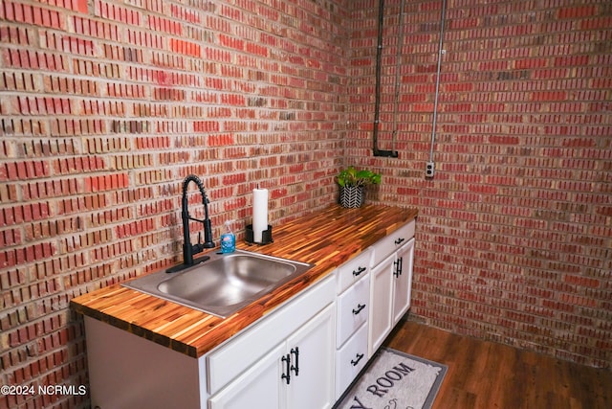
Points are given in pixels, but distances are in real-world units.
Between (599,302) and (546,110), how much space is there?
1262 mm

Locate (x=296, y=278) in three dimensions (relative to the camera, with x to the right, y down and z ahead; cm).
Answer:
(-4, 30, 164)

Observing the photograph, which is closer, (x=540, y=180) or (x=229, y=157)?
(x=229, y=157)

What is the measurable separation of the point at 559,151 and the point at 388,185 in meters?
1.13

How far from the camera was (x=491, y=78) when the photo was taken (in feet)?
8.66

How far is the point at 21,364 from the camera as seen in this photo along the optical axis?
1.28 m

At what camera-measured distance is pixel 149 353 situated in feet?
4.23

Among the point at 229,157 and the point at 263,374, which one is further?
the point at 229,157

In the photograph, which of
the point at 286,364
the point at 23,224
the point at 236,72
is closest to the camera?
the point at 23,224

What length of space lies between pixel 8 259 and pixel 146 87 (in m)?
0.78

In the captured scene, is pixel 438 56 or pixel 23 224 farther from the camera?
pixel 438 56

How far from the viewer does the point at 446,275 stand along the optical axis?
2.99 metres

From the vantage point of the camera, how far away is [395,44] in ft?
9.61

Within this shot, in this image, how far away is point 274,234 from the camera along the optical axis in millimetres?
2328

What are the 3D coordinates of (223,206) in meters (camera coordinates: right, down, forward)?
(-0.42, 0.01, 2.06)

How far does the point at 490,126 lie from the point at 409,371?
168 cm

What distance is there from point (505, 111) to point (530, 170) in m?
0.42

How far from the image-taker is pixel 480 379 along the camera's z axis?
8.13ft

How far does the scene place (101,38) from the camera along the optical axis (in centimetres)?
142

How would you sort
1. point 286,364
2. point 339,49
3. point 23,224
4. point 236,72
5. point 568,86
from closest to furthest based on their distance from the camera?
point 23,224 → point 286,364 → point 236,72 → point 568,86 → point 339,49

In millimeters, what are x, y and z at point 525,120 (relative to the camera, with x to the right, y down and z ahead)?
(1410, -540, 2586)

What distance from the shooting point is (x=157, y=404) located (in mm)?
1311

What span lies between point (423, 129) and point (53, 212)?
2.37 m
